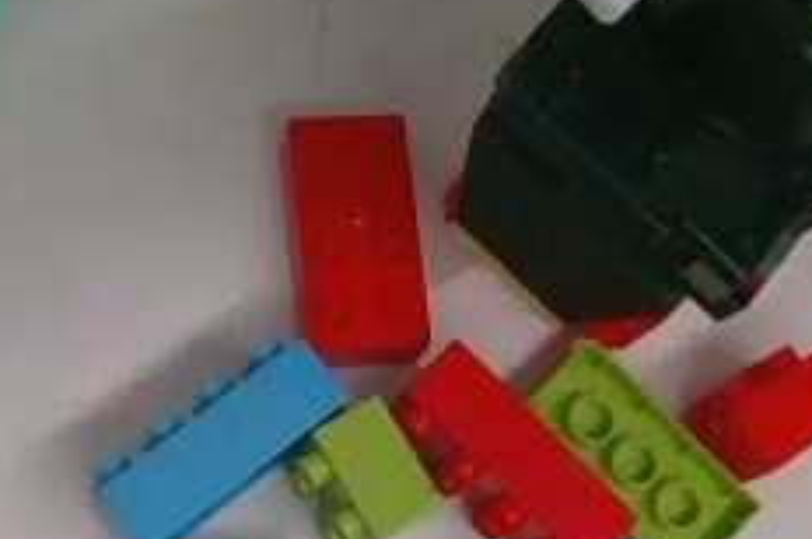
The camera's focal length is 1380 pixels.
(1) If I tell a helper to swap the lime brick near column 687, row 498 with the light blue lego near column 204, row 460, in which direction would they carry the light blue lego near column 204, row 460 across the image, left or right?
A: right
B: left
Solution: A
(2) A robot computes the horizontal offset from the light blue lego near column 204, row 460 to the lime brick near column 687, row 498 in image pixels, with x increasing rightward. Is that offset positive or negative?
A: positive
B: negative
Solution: A
